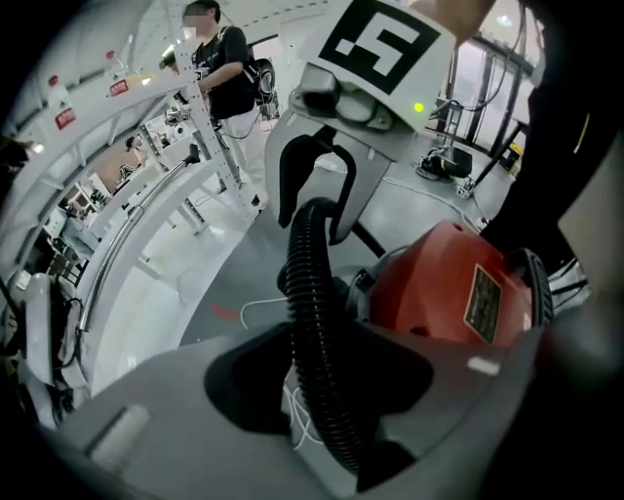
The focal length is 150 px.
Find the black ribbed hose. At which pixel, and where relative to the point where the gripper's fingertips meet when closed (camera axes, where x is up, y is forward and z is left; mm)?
[317, 322], offset (8, -24, 7)

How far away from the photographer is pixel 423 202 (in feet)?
2.566

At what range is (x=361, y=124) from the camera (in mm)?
88

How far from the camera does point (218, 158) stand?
49.9cm

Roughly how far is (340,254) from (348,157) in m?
0.514

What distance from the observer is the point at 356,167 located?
0.106 m

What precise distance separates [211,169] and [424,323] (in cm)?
73.9

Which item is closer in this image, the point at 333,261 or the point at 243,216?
the point at 333,261

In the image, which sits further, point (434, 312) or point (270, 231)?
point (270, 231)

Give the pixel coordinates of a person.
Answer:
(229, 78)

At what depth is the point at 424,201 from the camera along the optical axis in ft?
2.583

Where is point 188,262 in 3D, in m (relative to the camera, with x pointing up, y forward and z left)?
(-0.085, 0.774, 0.820)

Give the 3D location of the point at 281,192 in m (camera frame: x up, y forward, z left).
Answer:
(0.055, 0.136, 0.034)

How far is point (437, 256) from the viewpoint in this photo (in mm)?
91

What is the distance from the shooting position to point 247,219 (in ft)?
2.526

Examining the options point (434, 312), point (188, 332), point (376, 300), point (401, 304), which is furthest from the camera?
point (188, 332)

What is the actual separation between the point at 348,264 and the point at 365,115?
531 mm

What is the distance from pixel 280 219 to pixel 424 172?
1429 millimetres

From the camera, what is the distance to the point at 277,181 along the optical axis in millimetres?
131
